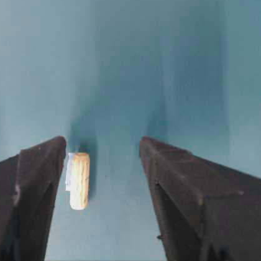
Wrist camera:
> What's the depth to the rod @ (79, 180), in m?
0.162 metres.
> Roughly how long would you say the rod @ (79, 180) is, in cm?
2.3 centimetres.
